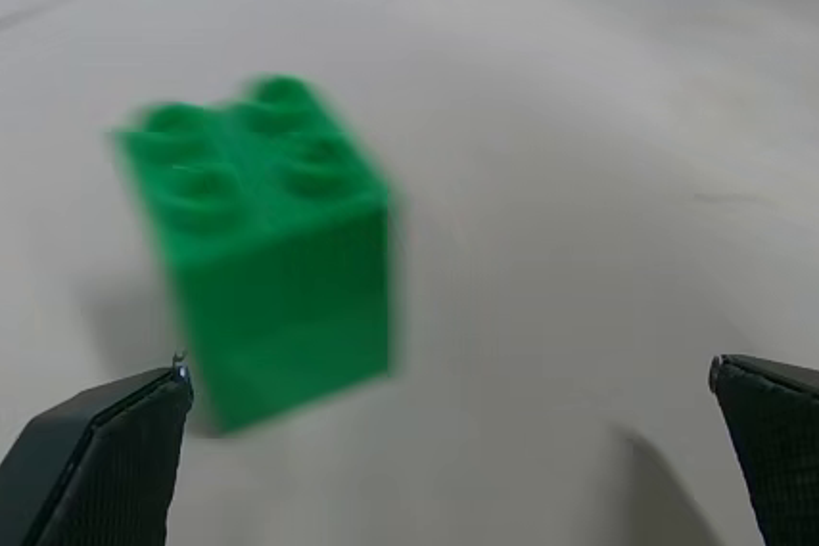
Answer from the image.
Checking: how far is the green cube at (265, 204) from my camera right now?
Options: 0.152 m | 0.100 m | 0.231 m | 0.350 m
0.100 m
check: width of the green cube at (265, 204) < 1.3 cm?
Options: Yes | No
No
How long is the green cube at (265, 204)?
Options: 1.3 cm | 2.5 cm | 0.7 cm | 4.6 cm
4.6 cm
